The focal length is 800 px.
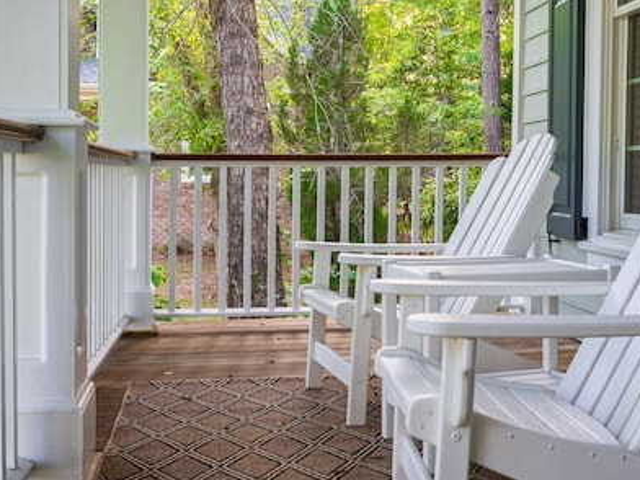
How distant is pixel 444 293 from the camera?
1.86 metres

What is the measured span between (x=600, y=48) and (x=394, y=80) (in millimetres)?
7685

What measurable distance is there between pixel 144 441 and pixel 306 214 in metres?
6.40

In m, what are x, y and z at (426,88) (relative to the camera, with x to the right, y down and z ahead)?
(1.54, -2.17, 11.30)

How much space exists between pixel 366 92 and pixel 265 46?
1680 mm

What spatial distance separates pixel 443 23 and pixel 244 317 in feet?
25.0

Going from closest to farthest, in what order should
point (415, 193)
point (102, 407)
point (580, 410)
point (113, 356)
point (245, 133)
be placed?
point (580, 410) → point (102, 407) → point (113, 356) → point (415, 193) → point (245, 133)

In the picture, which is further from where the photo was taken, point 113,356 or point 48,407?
point 113,356

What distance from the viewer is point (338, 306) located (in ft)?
9.32

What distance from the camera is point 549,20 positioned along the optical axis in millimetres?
4150

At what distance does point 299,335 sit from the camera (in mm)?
4360

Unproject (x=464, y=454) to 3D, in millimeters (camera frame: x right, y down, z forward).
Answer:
(254, 376, 1399)

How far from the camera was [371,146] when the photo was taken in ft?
35.3

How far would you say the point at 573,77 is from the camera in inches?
149

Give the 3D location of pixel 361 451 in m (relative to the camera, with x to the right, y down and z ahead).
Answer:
(0.13, 0.65, 2.50)

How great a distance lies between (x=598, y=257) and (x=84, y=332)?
7.98 feet

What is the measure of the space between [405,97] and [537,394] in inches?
366

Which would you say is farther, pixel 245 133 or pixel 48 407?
pixel 245 133

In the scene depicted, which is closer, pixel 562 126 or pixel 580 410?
pixel 580 410

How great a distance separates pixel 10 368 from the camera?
6.77 feet

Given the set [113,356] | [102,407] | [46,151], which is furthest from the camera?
[113,356]

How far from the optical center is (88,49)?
11697 millimetres

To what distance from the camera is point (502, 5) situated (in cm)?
1115
